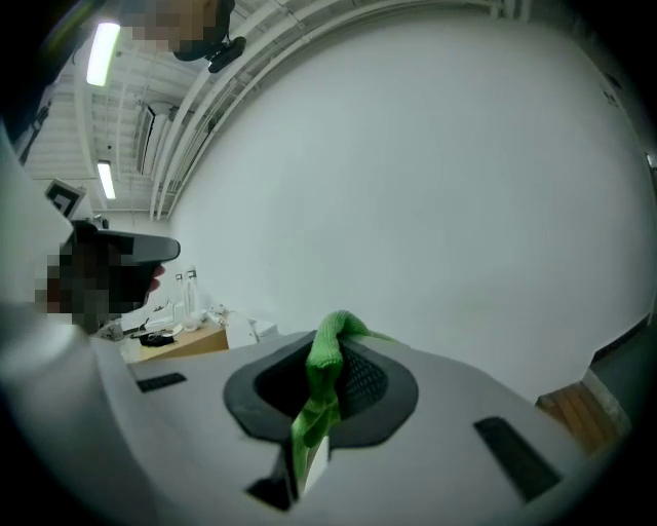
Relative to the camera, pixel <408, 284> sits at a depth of 54.1 cm.
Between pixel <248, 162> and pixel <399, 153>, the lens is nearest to pixel <399, 153>.
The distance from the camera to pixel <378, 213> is 57.7 cm.
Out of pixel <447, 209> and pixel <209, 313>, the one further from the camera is pixel <209, 313>.
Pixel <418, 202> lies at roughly 50.0 cm from the camera.
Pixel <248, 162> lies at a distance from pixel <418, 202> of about 114.2 cm.
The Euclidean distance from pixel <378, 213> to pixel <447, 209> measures 25.5 cm.
